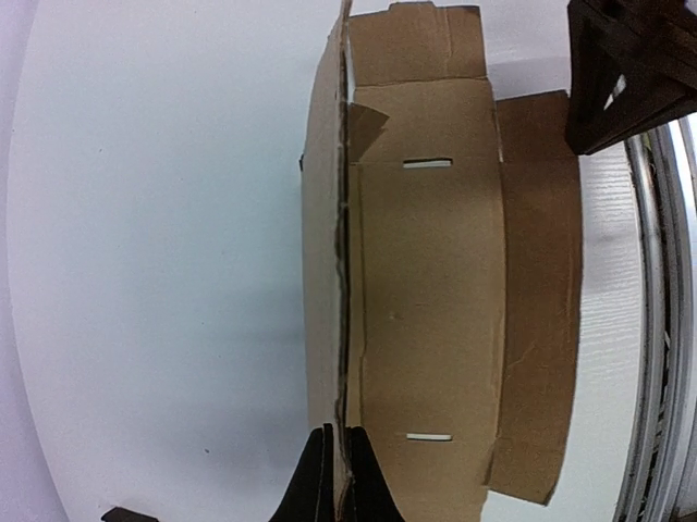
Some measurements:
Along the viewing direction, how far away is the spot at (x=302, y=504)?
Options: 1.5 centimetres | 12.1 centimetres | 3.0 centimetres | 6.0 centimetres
6.0 centimetres
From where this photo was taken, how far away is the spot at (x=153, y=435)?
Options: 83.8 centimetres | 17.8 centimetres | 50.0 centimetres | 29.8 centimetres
29.8 centimetres
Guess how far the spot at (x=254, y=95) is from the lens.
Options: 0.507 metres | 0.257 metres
0.257 metres
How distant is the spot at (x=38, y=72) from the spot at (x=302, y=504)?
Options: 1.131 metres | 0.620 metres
0.620 metres
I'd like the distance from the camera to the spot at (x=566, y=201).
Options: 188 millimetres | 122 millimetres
188 millimetres
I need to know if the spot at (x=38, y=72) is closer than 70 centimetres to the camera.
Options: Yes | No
Yes
